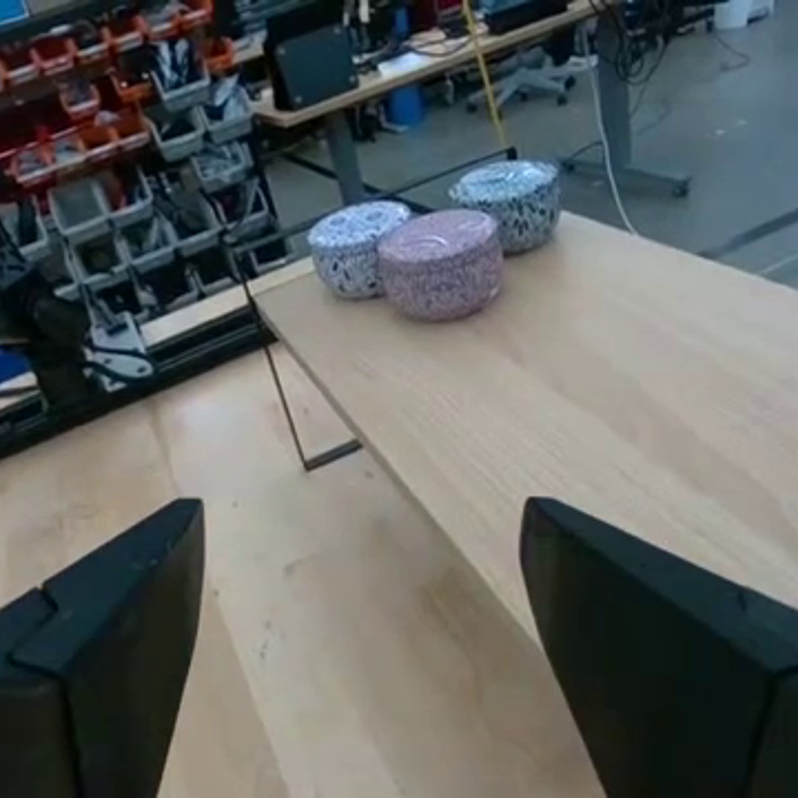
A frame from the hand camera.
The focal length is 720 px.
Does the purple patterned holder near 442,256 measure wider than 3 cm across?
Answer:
yes
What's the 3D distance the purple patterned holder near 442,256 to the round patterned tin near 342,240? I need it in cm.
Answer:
about 7 cm
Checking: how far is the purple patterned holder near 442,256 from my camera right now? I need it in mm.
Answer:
about 348 mm
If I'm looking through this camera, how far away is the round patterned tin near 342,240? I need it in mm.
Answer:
about 405 mm
